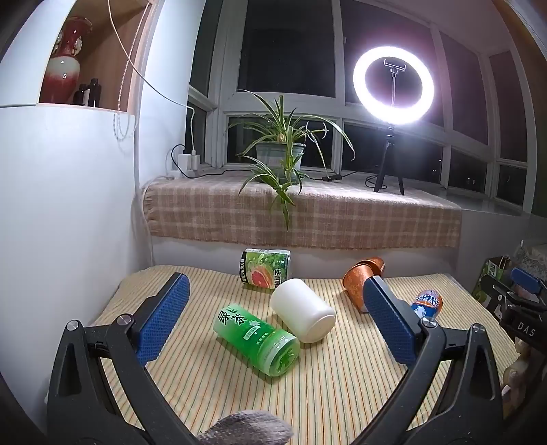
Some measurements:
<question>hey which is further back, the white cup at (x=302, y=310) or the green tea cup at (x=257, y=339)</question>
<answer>The white cup.</answer>
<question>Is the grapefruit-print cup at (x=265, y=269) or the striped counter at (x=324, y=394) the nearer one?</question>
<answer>The striped counter.</answer>
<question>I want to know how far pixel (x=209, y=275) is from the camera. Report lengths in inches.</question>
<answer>Around 18.4 inches.</answer>
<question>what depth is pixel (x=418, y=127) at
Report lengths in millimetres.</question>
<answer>Around 1092 millimetres.</answer>
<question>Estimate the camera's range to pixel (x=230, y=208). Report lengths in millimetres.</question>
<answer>Around 482 millimetres.</answer>
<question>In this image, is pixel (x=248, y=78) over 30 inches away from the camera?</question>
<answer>Yes.</answer>
